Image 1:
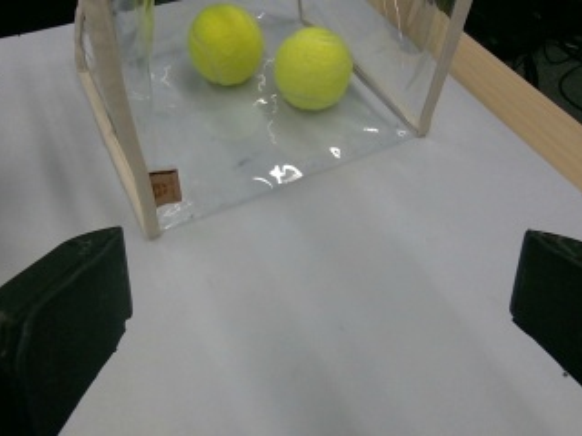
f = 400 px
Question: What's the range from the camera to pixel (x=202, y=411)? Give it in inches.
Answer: 8.7 inches, roughly.

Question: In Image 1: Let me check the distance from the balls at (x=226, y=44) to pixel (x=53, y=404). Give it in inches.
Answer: Approximately 12.7 inches.

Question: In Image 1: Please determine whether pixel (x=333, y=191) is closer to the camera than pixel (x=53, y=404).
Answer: No.

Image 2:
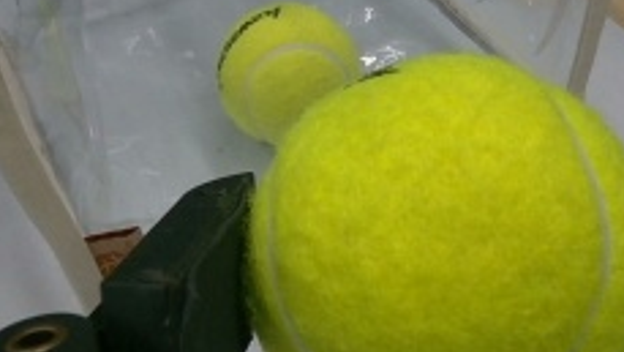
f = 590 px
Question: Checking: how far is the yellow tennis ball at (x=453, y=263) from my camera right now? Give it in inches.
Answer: 2.2 inches from the camera.

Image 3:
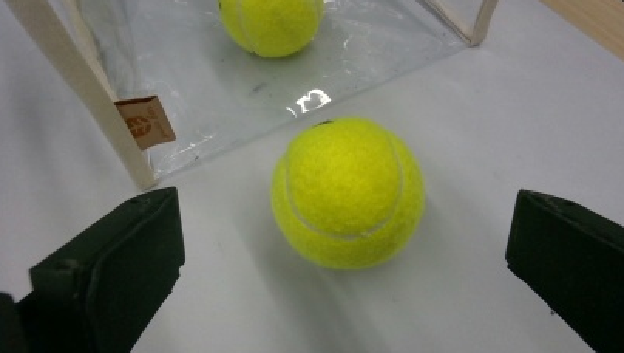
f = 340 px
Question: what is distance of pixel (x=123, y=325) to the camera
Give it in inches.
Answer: Pixel (x=123, y=325) sits about 2.4 inches away.

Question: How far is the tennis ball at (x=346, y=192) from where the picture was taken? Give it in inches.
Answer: Roughly 4.7 inches from the viewpoint.

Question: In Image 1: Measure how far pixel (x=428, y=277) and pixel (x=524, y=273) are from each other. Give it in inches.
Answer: It's about 7.8 inches.

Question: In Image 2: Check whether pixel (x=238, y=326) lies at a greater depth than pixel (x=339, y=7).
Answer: No.

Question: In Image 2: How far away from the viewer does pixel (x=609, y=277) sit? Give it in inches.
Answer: 2.3 inches from the camera.

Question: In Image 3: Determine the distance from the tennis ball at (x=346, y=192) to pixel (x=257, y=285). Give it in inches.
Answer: approx 3.0 inches

